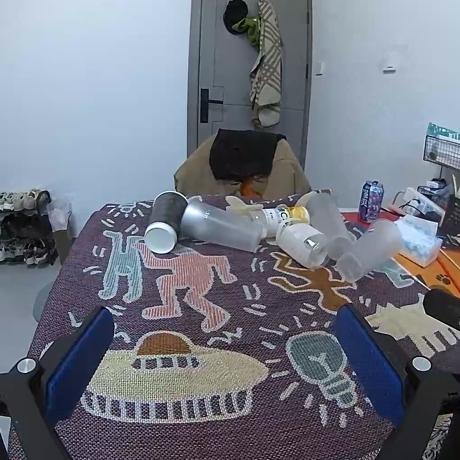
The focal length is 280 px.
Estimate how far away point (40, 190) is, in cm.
164.7
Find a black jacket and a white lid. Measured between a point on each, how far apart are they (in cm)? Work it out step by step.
Black jacket: at (244, 162), depth ≈ 117.6 cm
White lid: at (161, 238), depth ≈ 51.9 cm
Gap across the image ≈ 37.1 cm
Depth gap = 117.6 - 51.9 = 65.7 cm
Total distance = sqrt(gap across the image^2 + depth gap^2) = sqrt(37.1^2 + 65.7^2) = 75.5 cm
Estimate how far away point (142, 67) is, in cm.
155.2
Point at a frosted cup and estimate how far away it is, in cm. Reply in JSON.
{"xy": [222, 230], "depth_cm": 54.7}
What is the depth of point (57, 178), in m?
1.715
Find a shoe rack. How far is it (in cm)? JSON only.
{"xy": [14, 229], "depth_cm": 157.0}
